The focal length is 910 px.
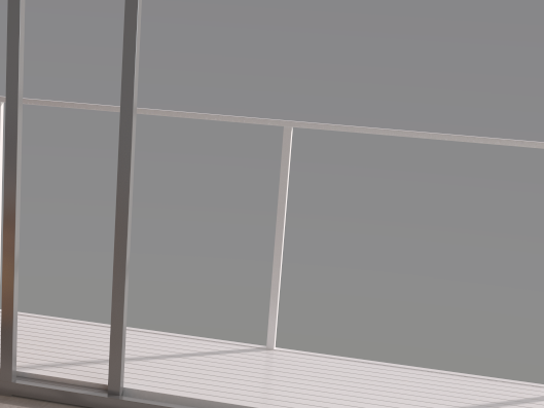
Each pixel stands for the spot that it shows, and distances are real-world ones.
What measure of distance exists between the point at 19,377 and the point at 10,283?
0.39m

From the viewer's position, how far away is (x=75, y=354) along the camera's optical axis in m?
3.75

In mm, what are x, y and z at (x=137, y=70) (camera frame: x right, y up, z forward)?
(-475, 470, 3216)

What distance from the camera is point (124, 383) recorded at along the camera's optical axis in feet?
11.3

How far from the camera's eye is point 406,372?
12.7 feet

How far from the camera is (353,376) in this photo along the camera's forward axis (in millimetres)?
3750

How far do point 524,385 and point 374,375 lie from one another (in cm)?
63

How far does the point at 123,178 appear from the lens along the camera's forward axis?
3.26 m

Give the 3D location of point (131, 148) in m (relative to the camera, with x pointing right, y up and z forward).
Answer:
(-0.50, 0.20, 3.24)

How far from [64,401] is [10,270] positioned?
531 mm

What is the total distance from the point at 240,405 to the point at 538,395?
1.25 metres

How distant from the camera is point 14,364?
3431 millimetres

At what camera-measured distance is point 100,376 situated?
11.5 ft

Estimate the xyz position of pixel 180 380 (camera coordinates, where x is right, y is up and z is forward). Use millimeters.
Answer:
(-359, -693, 3542)

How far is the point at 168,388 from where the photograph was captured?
344 cm

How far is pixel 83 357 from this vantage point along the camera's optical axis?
3719 millimetres
